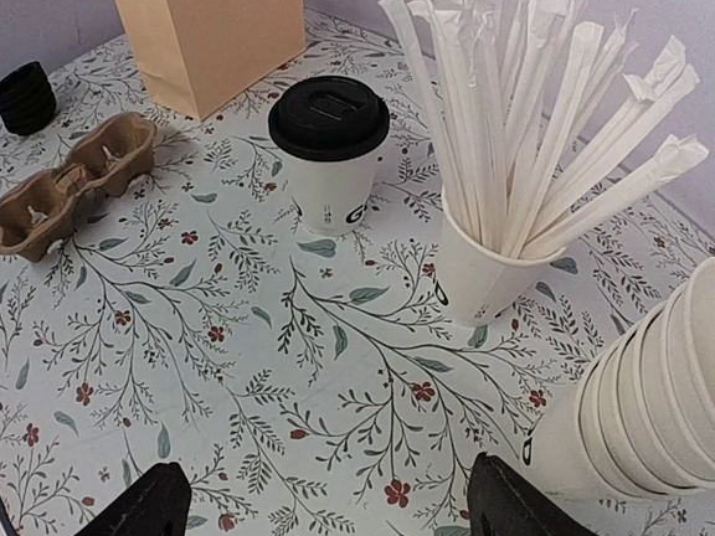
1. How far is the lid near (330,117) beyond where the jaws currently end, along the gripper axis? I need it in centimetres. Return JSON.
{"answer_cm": 23.2}
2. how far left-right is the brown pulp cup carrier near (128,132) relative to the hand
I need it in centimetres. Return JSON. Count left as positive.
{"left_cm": 21.6}
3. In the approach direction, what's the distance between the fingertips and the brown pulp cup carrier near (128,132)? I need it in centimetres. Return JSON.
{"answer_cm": 39.2}
